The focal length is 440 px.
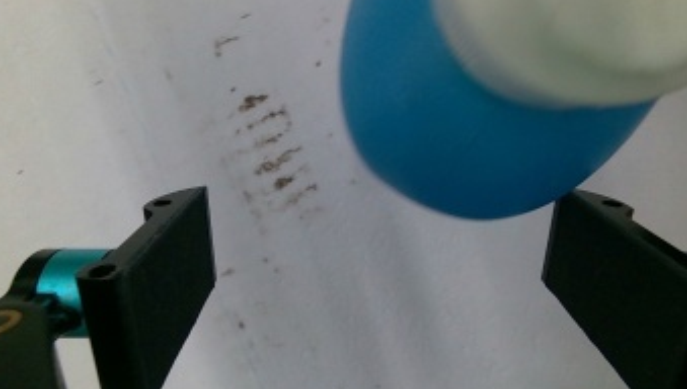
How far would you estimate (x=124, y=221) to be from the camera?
247 millimetres

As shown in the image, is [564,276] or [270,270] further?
[270,270]

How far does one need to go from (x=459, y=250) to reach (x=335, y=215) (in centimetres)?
7.0

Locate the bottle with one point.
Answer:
(479, 112)

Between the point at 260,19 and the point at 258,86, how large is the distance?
34mm

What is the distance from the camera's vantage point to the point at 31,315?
65 mm

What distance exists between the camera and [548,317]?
0.241 metres

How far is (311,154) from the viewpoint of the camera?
236 mm

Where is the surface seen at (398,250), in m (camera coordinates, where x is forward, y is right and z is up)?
(0.240, 0.030, -0.030)

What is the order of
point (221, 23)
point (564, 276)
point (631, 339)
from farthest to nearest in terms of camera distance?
point (221, 23) → point (564, 276) → point (631, 339)

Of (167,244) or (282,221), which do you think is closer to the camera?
(167,244)

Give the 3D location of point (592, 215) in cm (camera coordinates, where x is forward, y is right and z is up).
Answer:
(9.2, 5.2, -0.4)

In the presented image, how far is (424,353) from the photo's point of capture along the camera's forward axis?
0.247m

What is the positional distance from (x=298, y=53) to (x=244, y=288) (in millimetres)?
132

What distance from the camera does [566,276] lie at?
0.338 ft

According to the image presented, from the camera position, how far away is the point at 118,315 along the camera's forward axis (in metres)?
0.069

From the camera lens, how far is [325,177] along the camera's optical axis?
237mm

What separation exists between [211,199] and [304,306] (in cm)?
7.9
